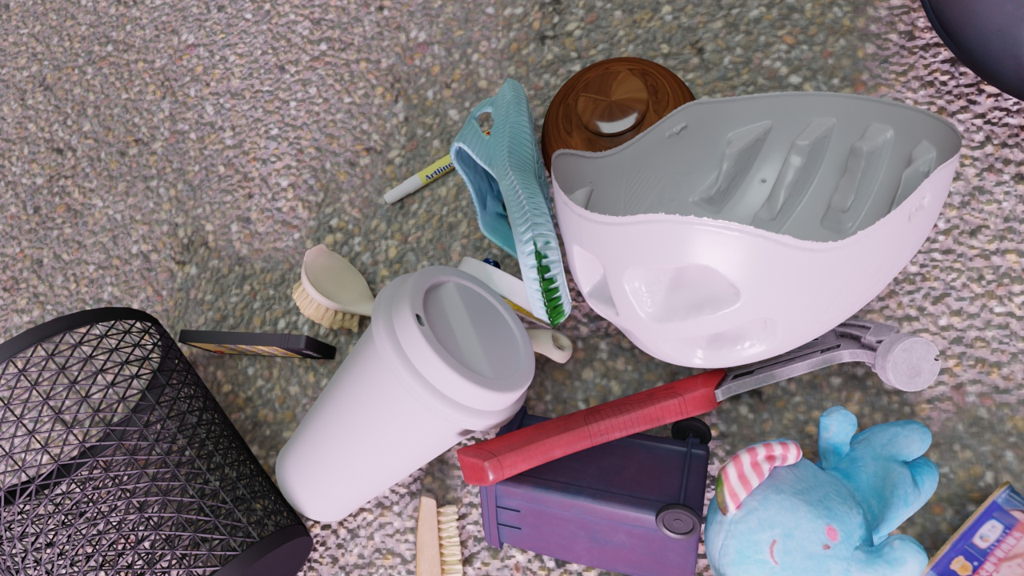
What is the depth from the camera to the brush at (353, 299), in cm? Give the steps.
Edge pixels: (292, 298), (568, 338)
Physical size across the line of sight ≈ 24.1 cm
Apparent size = √((568 - 292)² + (338 - 298)²) = 279 px
Focal length ≈ 730 px
Depth = focal length × physical size / apparent size = 730 × 24.1 / 279 = 63.1 cm
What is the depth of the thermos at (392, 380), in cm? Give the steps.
Edge pixels: (274, 469), (522, 323)
Physical size across the line of sight ≈ 22.4 cm
Apparent size = √((522 - 274)² + (469 - 323)²) = 288 px
Depth = focal length × physical size / apparent size = 730 × 22.4 / 288 = 56.8 cm
